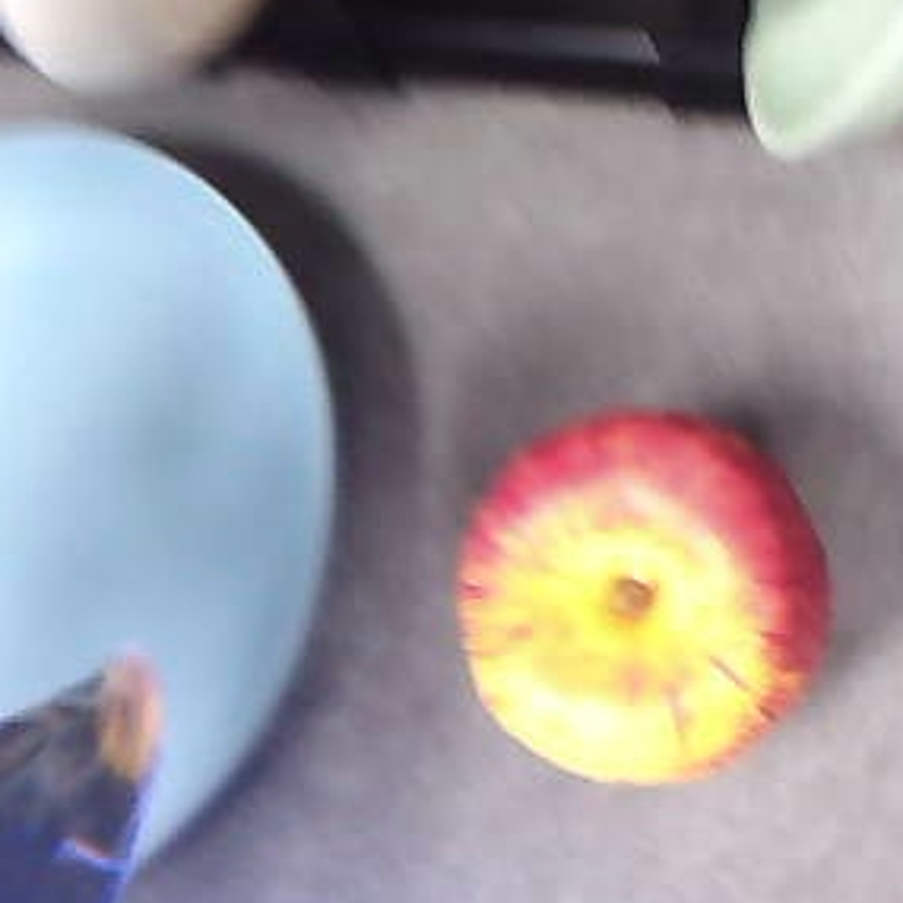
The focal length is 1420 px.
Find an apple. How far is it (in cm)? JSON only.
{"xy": [644, 578], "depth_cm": 26.0}
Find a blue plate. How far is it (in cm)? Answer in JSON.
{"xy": [4, 441], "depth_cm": 37.7}
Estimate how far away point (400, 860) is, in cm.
32.2
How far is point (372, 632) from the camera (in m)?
0.34
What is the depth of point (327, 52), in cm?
35.8
